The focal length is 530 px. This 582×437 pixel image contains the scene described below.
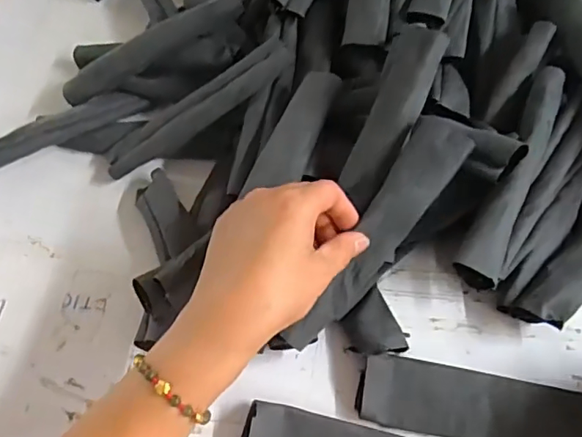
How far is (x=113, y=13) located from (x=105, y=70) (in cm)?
17.7

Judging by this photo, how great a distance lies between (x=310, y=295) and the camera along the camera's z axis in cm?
30.9

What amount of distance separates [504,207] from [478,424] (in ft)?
0.47

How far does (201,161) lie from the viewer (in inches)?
19.90

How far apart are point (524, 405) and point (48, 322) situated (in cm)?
34.8

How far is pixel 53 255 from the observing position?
43.7 centimetres

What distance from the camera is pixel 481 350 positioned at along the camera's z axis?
0.39m

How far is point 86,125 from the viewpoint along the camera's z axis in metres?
0.48

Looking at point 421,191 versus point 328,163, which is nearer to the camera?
point 421,191

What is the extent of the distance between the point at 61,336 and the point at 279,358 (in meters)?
0.16

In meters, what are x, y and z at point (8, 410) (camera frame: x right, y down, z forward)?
(-0.195, 0.133, 0.366)

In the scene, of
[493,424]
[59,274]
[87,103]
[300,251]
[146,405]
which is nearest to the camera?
[146,405]

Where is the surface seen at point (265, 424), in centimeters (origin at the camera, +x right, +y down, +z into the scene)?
(-1.7, 13.5, 34.7)

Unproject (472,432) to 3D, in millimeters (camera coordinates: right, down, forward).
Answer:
(118, 140, 345)

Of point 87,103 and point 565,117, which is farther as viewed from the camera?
point 87,103

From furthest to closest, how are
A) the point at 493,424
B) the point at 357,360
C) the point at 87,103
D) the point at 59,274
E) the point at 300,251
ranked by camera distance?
the point at 87,103 > the point at 59,274 > the point at 357,360 > the point at 493,424 > the point at 300,251

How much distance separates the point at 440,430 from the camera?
1.135ft

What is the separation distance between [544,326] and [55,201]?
41.8 cm

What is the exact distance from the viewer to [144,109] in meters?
0.52

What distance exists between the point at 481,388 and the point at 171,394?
215mm

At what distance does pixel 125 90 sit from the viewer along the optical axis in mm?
506

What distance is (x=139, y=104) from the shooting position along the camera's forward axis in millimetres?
514

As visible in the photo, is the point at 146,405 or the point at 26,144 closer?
the point at 146,405
